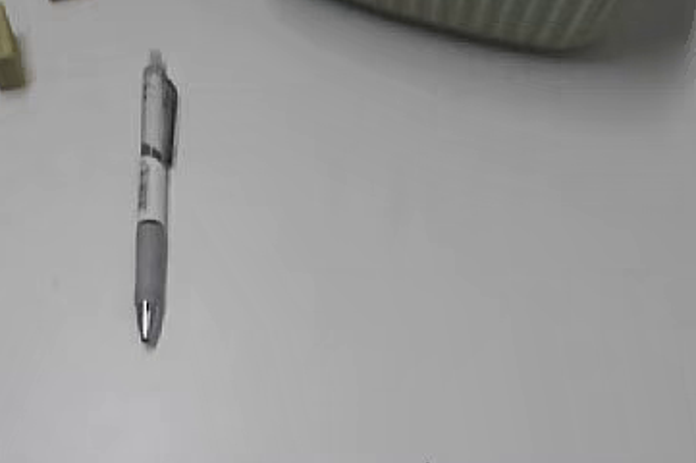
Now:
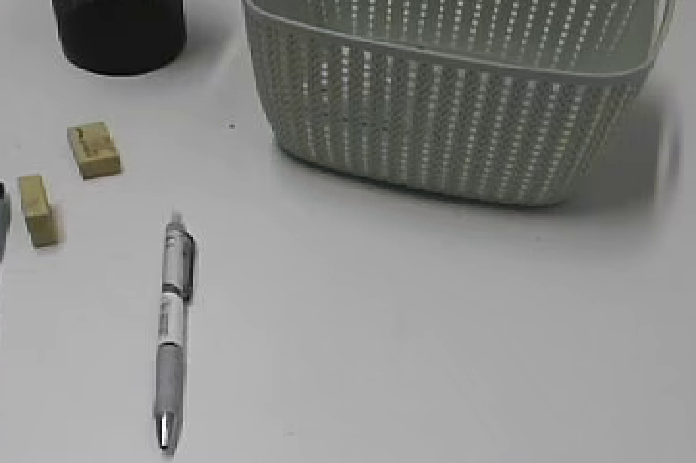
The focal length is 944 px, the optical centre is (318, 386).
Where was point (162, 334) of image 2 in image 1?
[142, 209]
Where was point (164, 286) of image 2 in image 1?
[143, 148]
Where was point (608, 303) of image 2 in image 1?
[626, 175]
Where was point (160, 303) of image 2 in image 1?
[139, 170]
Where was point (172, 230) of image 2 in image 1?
[151, 75]
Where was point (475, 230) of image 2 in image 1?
[488, 78]
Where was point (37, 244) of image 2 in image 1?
[3, 86]
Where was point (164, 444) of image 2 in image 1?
[146, 337]
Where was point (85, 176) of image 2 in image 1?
out of view
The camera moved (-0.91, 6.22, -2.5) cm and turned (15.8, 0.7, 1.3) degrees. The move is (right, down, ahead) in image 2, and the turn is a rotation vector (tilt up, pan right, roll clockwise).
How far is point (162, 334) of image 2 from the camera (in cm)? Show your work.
Match in image 1: (142, 209)
Lens distortion: small
Corrected for the turn = (142, 209) rotated by (-15.8, -0.7, -1.3) degrees = (131, 476)
Shift in y = 476 − 334 = 142 px
Pixels from centre = 476 − 386 = 90 px
Depth = (focal length × move down − pixels from centre × move ahead) ÷ shift = (944 × 6.22 − 90 × (-2.5)) ÷ 142 = (5871.68 − (-225)) ÷ 142 = 6096.68 ÷ 142 = 42.9 cm
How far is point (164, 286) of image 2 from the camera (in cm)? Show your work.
Match in image 1: (143, 148)
Lens distortion: small
Corrected for the turn = (143, 148) rotated by (-15.8, -0.7, -1.3) degrees = (134, 417)
Shift in y = 417 − 286 = 131 px
Pixels from centre = 417 − 386 = 31 px
Depth = (focal length × move down − pixels from centre × move ahead) ÷ shift = (944 × 6.22 − 31 × (-2.5)) ÷ 131 = (5871.68 − (-77.5)) ÷ 131 = 5949.18 ÷ 131 = 45.4 cm
